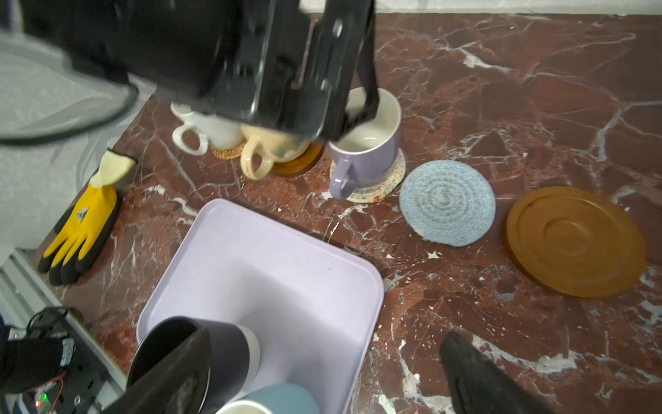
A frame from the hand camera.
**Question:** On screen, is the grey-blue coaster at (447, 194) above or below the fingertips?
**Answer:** above

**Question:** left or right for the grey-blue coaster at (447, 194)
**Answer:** right

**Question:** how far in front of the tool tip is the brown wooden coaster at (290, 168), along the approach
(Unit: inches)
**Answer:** 11.4

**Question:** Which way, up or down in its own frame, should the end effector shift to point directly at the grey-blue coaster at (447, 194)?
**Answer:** down

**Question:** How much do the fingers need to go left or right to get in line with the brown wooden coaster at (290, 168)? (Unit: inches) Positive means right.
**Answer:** -2.1

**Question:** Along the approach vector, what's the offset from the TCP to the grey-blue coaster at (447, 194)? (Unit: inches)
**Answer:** 8.1

